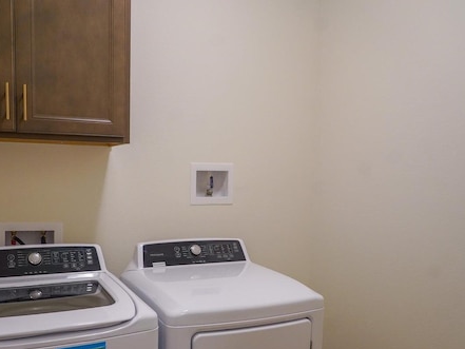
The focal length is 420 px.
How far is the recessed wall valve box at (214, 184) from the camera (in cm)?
217.8
